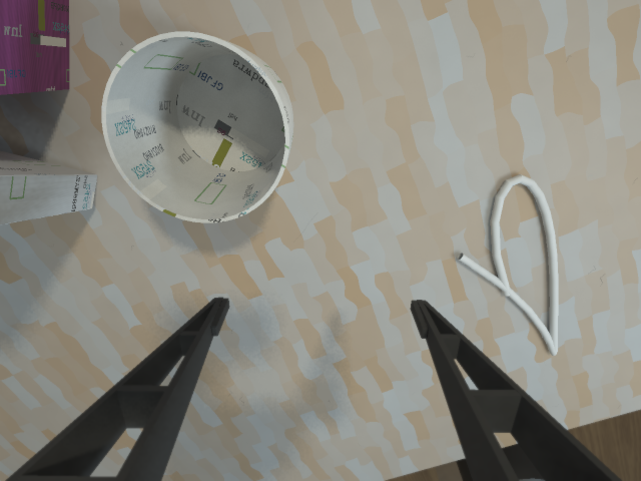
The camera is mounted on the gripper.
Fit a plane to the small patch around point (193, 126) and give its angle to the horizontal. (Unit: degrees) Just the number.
0
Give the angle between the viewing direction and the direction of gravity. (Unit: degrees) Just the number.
24
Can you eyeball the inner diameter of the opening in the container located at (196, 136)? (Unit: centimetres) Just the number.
8
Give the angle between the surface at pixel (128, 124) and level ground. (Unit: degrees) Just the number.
89
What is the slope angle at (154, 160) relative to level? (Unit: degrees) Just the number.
88
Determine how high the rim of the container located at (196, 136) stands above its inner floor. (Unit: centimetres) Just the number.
8
